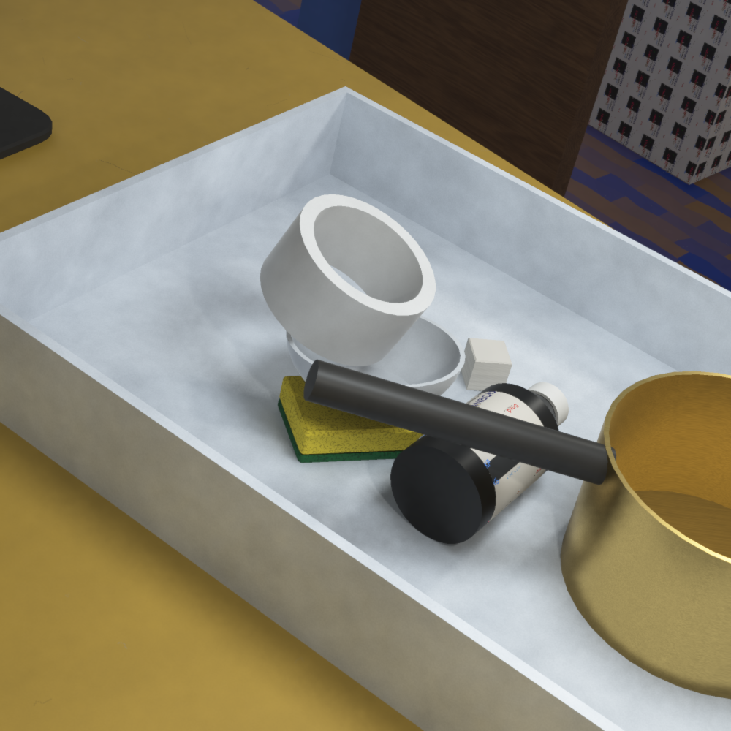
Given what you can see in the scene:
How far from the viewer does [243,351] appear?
96.1cm

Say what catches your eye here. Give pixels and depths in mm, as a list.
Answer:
- block (485,363): 964 mm

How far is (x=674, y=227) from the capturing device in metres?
3.194

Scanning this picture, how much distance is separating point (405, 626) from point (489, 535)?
6.14 inches

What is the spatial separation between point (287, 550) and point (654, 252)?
39.9 cm

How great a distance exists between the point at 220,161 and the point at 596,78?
138.7 cm

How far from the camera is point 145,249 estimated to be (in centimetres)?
100.9

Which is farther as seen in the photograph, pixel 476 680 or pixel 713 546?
pixel 713 546

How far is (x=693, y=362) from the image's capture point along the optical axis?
1.034m

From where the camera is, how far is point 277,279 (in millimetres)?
867

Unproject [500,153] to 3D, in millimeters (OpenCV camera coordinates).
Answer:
(223, -351, 2448)

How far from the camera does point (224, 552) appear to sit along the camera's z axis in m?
0.787

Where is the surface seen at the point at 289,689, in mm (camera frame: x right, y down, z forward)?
(-39, 164, 751)

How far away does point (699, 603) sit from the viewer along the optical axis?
76.7 cm

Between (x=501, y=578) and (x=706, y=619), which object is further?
(x=501, y=578)

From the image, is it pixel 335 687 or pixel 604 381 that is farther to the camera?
pixel 604 381

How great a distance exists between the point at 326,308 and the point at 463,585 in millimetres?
175

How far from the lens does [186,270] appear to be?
40.19 inches
